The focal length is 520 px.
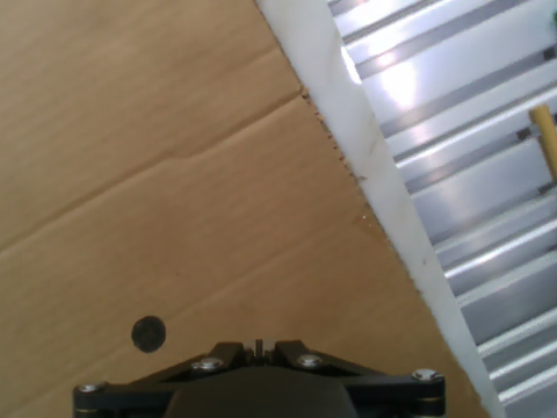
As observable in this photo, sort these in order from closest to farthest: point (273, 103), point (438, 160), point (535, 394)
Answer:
1. point (273, 103)
2. point (438, 160)
3. point (535, 394)

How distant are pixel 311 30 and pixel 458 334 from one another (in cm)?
21.4

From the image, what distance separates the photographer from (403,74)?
319 millimetres

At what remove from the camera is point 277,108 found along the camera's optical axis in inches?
12.05

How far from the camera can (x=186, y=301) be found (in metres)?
0.320

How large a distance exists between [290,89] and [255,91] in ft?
0.067

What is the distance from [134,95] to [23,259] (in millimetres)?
116

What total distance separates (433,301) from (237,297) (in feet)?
0.415

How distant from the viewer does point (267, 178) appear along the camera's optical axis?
31.2cm

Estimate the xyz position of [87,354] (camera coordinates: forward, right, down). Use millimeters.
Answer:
(320, -117, 89)

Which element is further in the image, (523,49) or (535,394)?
(535,394)

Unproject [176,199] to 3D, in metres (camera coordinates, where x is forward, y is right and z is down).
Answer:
(0.309, -0.060, -0.006)

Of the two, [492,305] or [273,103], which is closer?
[273,103]

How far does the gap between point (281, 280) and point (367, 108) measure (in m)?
0.117

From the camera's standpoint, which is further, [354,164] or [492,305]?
[492,305]

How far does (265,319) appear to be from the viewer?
0.326 m

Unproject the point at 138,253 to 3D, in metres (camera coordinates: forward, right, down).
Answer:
(0.312, -0.084, 0.027)

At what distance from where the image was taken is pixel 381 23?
0.312 m

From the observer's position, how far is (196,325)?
0.323m

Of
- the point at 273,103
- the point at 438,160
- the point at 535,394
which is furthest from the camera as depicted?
the point at 535,394

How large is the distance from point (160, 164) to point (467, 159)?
0.189m

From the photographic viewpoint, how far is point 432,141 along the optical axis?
0.327 m

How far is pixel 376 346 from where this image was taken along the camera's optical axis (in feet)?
1.105
